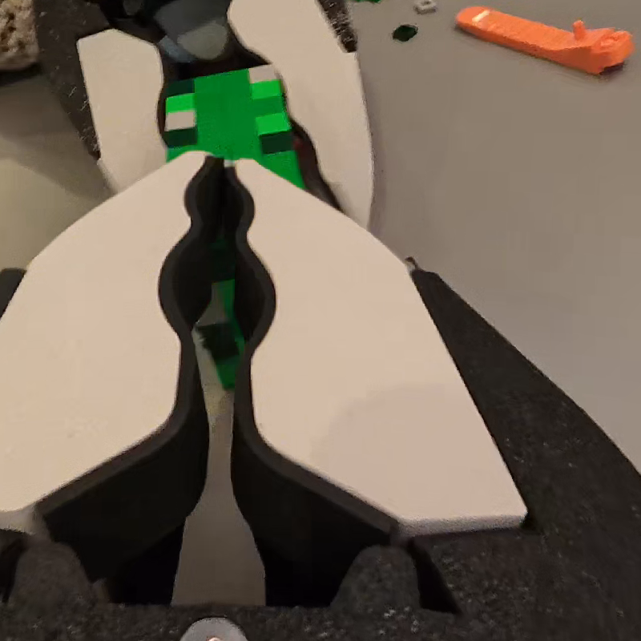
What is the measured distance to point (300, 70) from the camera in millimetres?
188

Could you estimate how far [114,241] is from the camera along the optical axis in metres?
0.096

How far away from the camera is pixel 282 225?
0.104 meters

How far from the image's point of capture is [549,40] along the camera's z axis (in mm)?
268

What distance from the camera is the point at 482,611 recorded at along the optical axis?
0.064m

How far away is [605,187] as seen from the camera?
0.227 meters

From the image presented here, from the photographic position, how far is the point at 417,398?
8.1cm

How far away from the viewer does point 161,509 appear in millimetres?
74

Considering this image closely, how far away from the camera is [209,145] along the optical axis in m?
0.155
